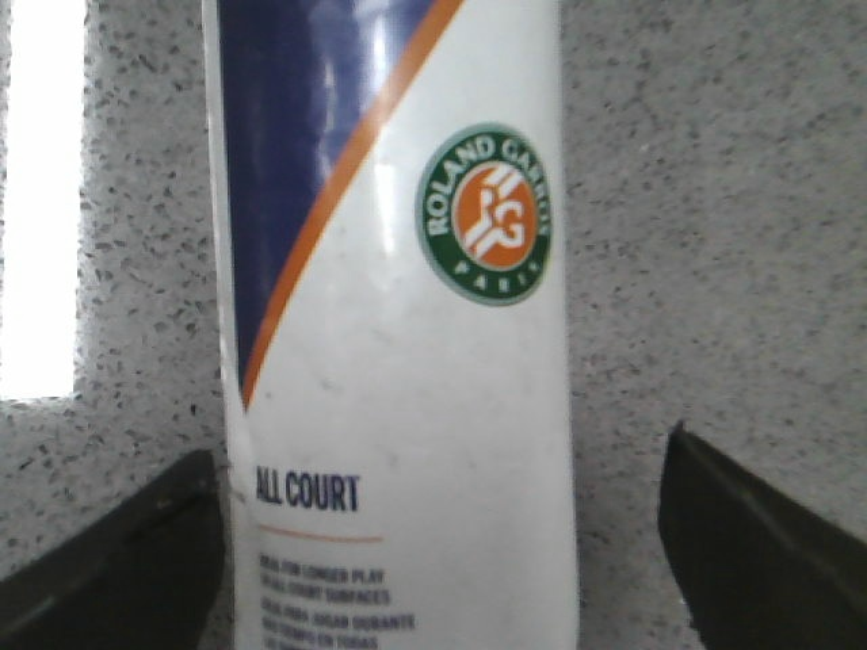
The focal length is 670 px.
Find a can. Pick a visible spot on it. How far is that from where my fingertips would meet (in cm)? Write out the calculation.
Where the fingertips would meet: pixel (446, 492), depth ≈ 11.7 cm
Can: pixel (386, 169), depth ≈ 10.4 cm
Forward = object depth − fingertip depth = 10.4 − 11.7 = -1.3 cm
Right of the fingertips ≈ -1.0 cm
Down from the fingertips ≈ -5.4 cm
Straight-line distance = √(forward² + right² + down²) = √((-1.3)² + (-1.0)² + (-5.4)²) = 5.6 cm
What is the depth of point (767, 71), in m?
0.23
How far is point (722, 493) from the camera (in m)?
0.09
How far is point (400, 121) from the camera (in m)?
0.10
